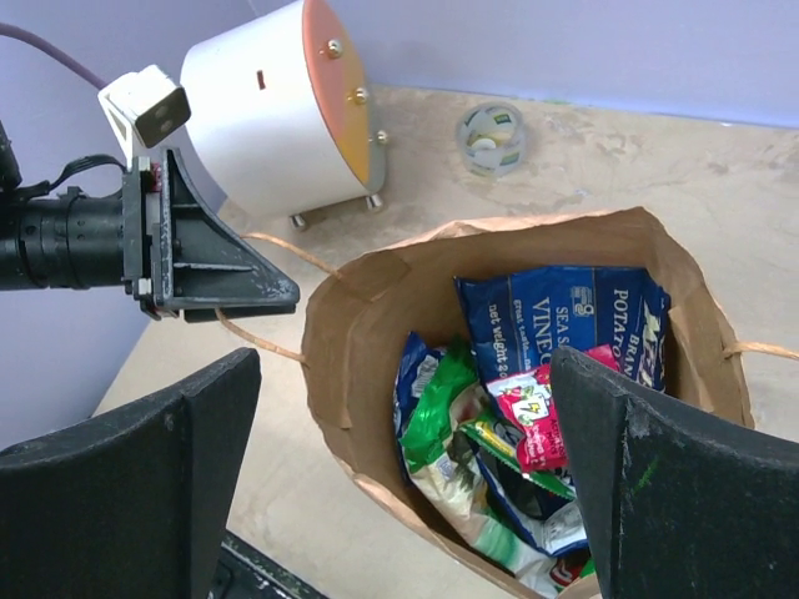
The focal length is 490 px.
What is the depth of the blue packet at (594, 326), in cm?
36.1
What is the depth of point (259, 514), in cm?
58.8
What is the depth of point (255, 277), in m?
0.316
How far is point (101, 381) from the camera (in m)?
0.760
